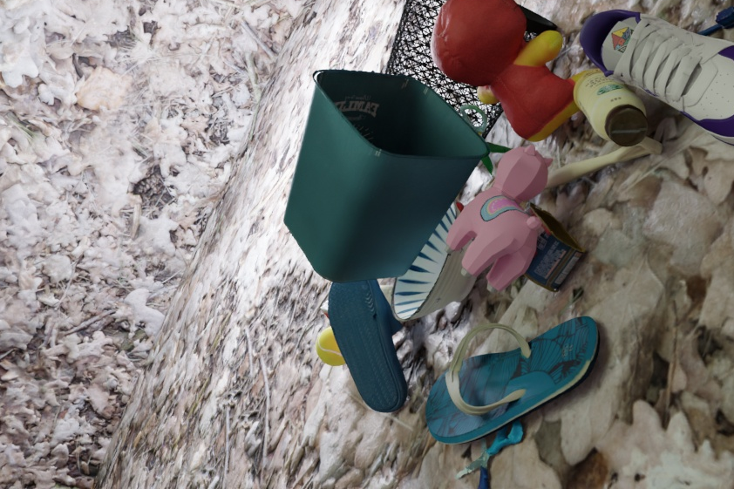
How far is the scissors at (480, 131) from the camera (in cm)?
109.8
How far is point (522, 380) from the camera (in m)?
0.855
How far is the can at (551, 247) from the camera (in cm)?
91.3
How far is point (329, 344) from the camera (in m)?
1.282
